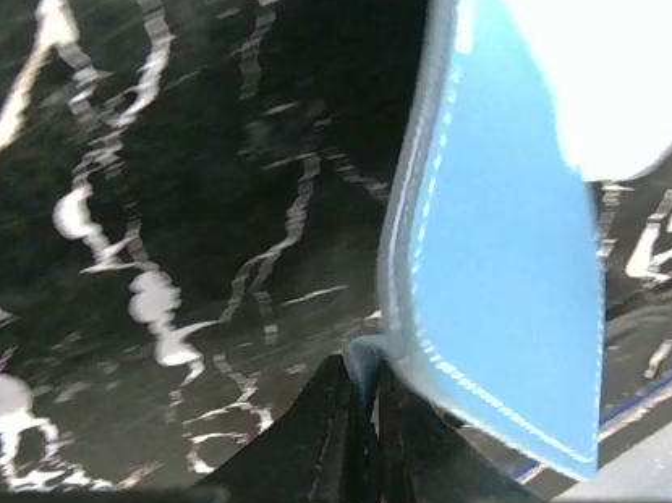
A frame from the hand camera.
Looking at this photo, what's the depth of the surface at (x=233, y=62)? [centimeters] 11.6
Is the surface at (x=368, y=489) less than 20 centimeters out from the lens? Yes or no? yes
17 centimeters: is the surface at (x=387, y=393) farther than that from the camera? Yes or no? no
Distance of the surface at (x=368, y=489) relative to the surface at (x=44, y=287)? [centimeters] 6.6
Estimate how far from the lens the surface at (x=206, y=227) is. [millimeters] 135
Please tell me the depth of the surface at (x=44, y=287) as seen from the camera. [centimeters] 12.4
